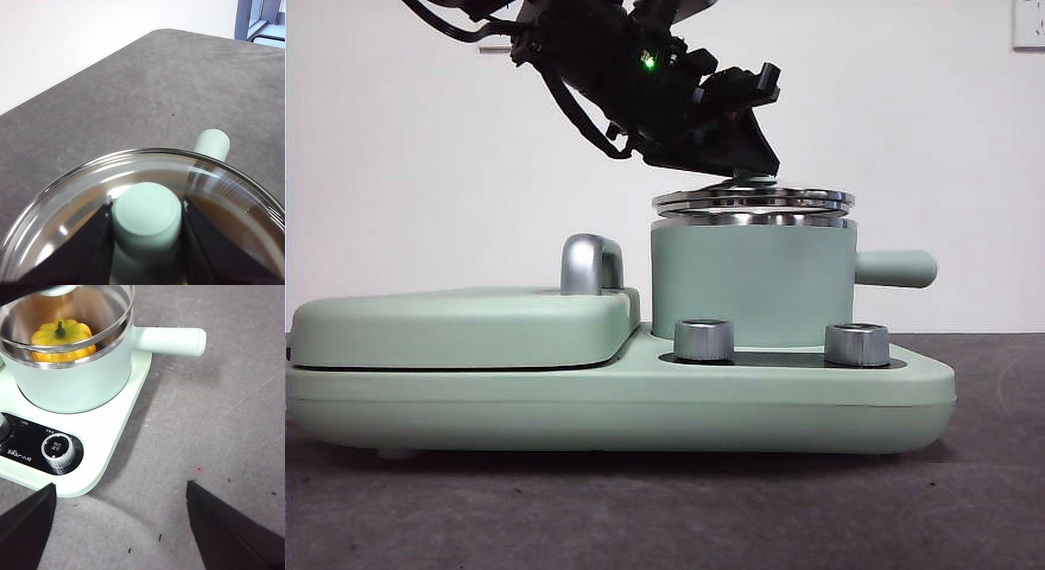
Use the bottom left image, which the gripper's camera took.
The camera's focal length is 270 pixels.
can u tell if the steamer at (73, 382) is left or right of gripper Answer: left
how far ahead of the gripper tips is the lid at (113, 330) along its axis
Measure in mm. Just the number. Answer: 179
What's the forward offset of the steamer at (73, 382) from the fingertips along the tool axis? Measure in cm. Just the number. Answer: 17.3
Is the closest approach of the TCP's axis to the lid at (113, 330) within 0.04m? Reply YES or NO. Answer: NO
